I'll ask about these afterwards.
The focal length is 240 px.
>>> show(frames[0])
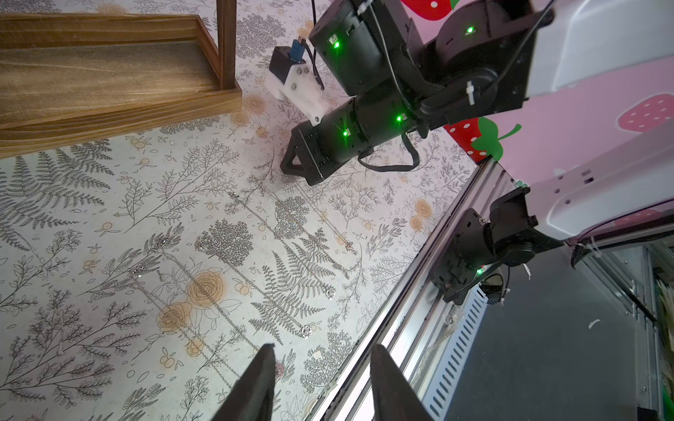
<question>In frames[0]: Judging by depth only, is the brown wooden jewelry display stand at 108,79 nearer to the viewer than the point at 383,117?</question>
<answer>no</answer>
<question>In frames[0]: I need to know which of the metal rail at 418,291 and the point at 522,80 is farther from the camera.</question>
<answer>the metal rail at 418,291</answer>
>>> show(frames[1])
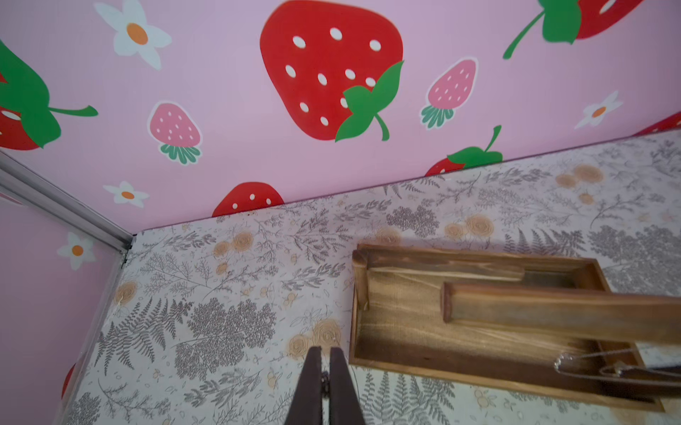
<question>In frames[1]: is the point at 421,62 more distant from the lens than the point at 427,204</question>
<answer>no</answer>
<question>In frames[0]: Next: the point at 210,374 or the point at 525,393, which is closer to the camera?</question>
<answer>the point at 210,374</answer>
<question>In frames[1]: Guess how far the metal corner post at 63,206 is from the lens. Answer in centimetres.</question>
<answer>38.5 cm</answer>
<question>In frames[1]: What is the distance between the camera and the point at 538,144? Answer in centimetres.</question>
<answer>43.6 cm</answer>
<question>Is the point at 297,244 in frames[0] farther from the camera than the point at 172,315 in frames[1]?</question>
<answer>no</answer>
